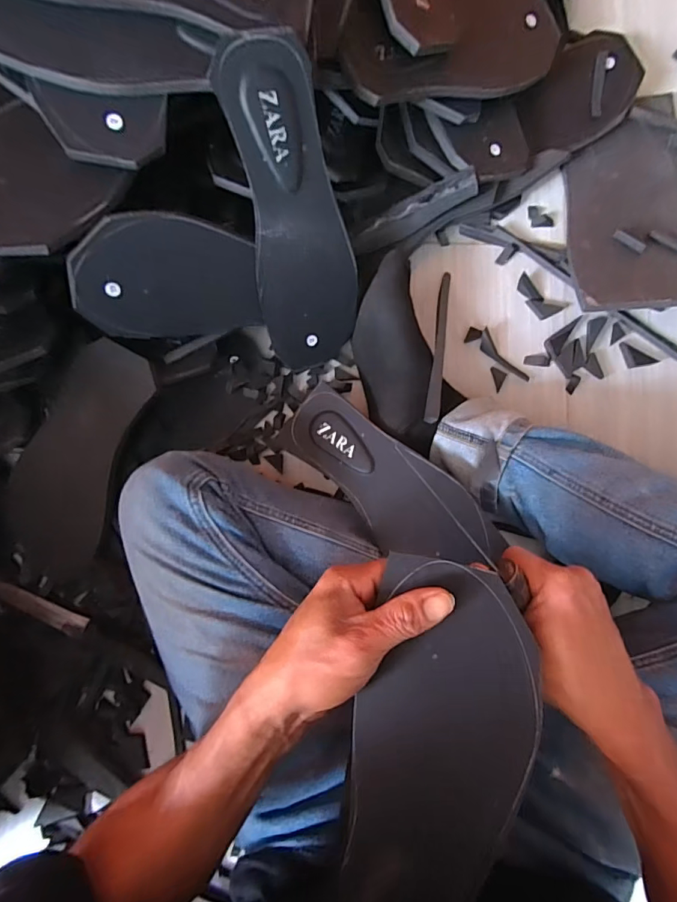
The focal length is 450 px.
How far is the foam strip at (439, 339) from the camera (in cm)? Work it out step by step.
Endpoints: (448, 273), (430, 424)
Physical size ≈ 16.4 cm
Size in the image = √((448 - 430)² + (424 - 273)²) = 152 px
Depth = focal length · physical size / size in the image = 450 · 16.4 / 152 = 48.6 cm
